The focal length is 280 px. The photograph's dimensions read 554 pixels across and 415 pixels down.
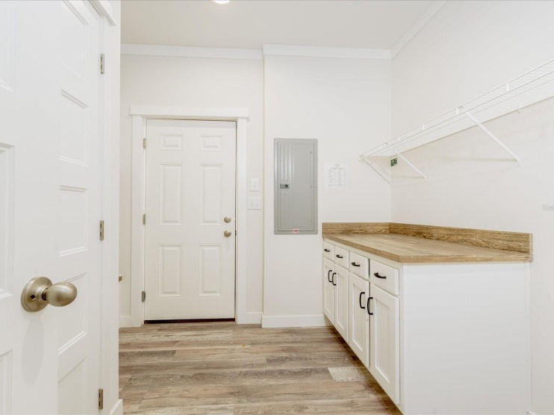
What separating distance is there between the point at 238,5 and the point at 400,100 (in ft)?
5.46

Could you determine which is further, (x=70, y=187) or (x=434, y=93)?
(x=434, y=93)

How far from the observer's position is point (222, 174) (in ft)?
9.39

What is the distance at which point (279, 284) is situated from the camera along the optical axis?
2.74m

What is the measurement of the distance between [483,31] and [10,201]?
94.1 inches

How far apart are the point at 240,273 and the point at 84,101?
2.00m

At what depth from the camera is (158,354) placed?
2177mm

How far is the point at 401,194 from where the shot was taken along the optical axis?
270 centimetres

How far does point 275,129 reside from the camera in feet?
9.05

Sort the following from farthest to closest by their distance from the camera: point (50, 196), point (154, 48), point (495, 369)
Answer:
point (154, 48) → point (495, 369) → point (50, 196)

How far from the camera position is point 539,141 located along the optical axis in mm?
1417

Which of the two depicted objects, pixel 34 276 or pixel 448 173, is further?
pixel 448 173

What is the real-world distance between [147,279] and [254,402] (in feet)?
5.45

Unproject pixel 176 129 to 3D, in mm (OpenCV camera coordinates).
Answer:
(-1016, -786, 2831)

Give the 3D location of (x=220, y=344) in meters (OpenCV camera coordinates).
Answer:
(-0.47, 1.14, 2.34)

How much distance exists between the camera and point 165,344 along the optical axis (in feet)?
7.70

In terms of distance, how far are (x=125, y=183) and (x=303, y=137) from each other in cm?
178

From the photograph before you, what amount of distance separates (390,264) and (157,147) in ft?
7.84

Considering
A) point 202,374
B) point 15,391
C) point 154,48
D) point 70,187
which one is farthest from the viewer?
point 154,48

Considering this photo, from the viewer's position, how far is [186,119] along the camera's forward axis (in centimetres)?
285

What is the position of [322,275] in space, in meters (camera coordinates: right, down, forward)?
(0.44, 0.67, 2.78)

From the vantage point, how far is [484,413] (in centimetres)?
140

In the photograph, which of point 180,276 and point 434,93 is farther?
point 180,276
